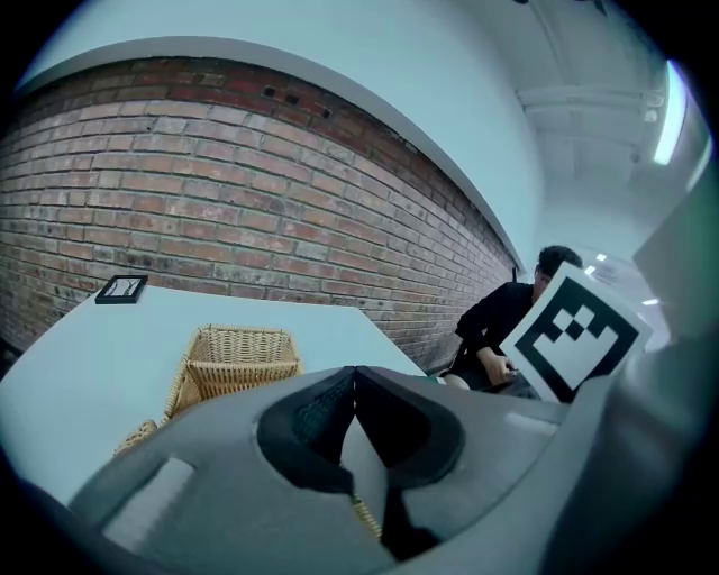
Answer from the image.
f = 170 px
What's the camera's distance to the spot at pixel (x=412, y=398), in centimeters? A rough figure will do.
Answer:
Roughly 7 cm
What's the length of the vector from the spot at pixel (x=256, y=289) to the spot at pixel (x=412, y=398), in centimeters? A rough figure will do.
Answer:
Roughly 57 cm
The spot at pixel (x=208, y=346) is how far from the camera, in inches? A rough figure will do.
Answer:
Roughly 7 in
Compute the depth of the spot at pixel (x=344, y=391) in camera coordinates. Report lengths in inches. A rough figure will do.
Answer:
Roughly 4 in
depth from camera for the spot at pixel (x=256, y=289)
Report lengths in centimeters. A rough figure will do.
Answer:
Roughly 51 cm
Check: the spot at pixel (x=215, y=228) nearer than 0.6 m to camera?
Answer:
Yes
